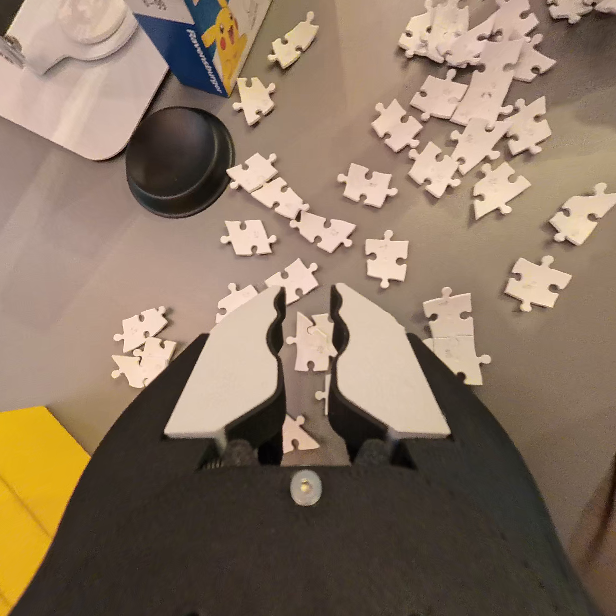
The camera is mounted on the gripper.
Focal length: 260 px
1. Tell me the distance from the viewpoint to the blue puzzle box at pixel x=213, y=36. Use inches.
6.7in
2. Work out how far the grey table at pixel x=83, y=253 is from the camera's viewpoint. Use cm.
21.1cm
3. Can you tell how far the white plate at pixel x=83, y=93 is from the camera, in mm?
220mm
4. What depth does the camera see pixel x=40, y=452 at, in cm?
17.1cm
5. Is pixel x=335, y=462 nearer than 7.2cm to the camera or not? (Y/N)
N
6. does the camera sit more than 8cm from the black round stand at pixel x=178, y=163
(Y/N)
Y
